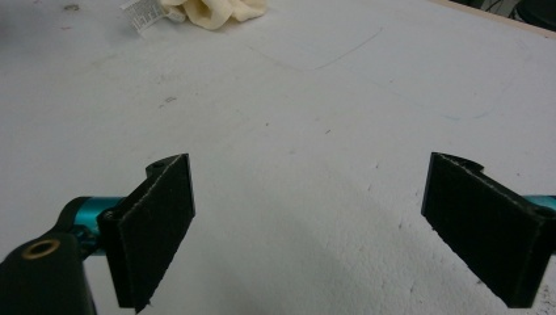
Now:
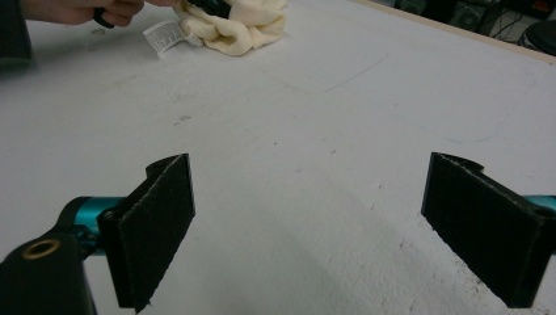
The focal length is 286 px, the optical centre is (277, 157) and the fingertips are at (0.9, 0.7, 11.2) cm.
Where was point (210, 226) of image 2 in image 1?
[202, 212]
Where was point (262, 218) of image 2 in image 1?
[256, 203]
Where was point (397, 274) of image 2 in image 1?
[397, 256]
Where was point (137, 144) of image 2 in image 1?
[120, 128]
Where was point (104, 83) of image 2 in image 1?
[80, 63]
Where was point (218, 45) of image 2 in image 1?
[202, 21]
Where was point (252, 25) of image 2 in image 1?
out of view
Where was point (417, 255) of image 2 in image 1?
[416, 235]
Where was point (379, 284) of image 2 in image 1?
[379, 266]
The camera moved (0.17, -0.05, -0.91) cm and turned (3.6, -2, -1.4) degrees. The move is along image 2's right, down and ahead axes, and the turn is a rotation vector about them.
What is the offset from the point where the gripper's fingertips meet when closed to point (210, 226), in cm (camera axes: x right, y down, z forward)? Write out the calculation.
Match in image 1: (202, 212)
Lens distortion: small
Corrected for the turn = (202, 212) rotated by (-3.6, 2, 1.4) degrees = (210, 229)
Disparity in y = 229 − 226 = 3 px, too small to triangulate
Estimated depth ≈ 16.7 cm
Right of the camera = (x − centre x) × depth / focal length = (210 − 277) × 16.7 / 286 = -3.9 cm
Down from the camera = (y − centre y) × depth / focal length = (226 − 157) × 16.7 / 286 = 4.0 cm
Offset = (right, down, depth) − fingertips = (-3.9, 4.0, 16.7) − (0.9, 0.7, 11.2) = (-4.8, 3.3, 5.5) cm
Between the fingers? no
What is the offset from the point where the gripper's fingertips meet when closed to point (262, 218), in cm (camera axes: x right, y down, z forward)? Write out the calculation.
Match in image 1: (256, 203)
Lens distortion: small
Corrected for the turn = (256, 203) rotated by (-3.6, 2, 1.4) degrees = (264, 221)
Disparity in y = 221 − 218 = 3 px, too small to triangulate
Estimated depth ≈ 17.1 cm
Right of the camera = (x − centre x) × depth / focal length = (262 − 277) × 17.1 / 286 = -0.9 cm
Down from the camera = (y − centre y) × depth / focal length = (218 − 157) × 17.1 / 286 = 3.6 cm
Offset = (right, down, depth) − fingertips = (-0.9, 3.6, 17.1) − (0.9, 0.7, 11.2) = (-1.8, 2.9, 5.9) cm
Between the fingers? no
